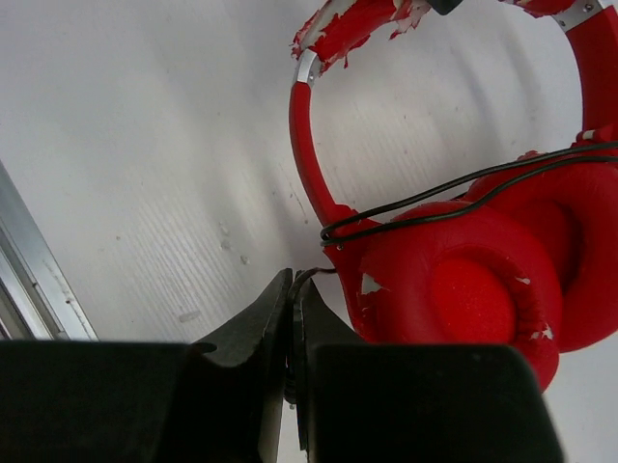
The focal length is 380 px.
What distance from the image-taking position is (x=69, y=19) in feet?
0.757

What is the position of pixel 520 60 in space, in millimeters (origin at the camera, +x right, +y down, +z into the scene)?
(148, -124, 262)

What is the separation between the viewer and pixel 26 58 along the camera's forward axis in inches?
9.02

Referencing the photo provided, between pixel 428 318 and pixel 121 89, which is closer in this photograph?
pixel 428 318

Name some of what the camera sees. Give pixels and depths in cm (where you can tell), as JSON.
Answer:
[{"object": "thin dark cable", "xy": [315, 271]}, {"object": "headband", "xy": [306, 145], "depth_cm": 17.6}, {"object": "metal rail", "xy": [28, 280], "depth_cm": 23.5}]

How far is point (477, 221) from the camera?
15.0 centimetres

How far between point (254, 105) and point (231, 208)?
6.9 cm

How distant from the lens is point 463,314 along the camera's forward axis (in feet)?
0.483

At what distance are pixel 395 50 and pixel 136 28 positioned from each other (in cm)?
16.7

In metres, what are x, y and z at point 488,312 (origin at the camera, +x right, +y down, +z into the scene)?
(0.071, 0.030, 0.150)

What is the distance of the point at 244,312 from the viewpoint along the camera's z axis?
98mm

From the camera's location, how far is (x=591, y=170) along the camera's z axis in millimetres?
152

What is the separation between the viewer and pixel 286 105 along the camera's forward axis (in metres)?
0.247

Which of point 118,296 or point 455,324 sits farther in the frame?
point 118,296

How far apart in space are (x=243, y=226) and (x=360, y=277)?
0.108 metres

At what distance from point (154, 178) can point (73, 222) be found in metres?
0.057

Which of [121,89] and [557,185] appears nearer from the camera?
[557,185]

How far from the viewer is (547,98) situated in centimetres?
26.5
